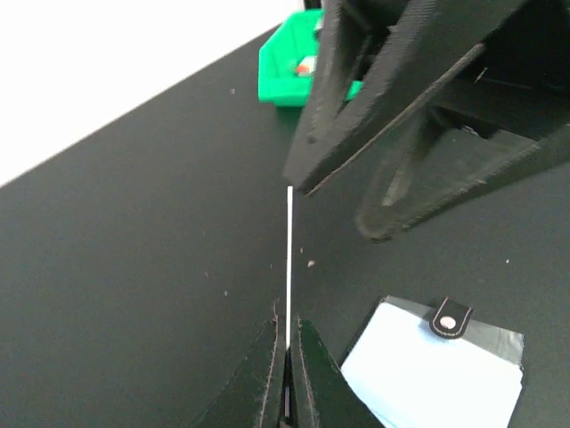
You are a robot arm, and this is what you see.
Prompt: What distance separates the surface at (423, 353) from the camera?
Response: 23.5 centimetres.

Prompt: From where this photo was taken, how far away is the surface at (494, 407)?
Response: 20.6 centimetres.

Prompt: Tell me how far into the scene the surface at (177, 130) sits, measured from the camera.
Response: 52.4 centimetres.

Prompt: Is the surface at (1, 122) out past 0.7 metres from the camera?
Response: No.

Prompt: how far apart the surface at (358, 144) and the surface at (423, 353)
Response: 19.5 centimetres.

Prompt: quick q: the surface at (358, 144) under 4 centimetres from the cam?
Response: No.

